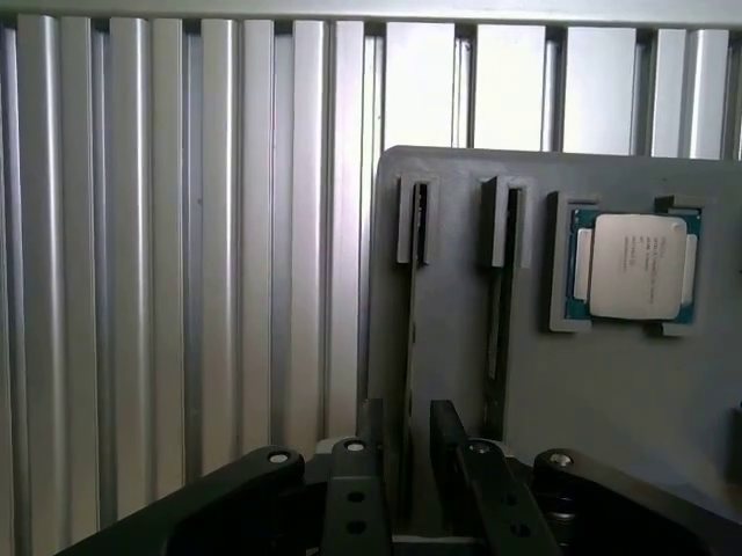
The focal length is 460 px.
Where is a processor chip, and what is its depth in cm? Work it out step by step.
Position in the image: (638, 271)
Opposite edges: (635, 318), (642, 214)
Span in pixels = √((642 - 635)² + (318 - 214)²) = 104 px
Physical span ≈ 4.2 cm
Depth = focal length · physical span / span in pixels = 460 · 4.2 / 104 = 18.6 cm
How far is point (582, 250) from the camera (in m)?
0.184
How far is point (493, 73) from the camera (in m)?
0.202
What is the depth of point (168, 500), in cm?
8.3
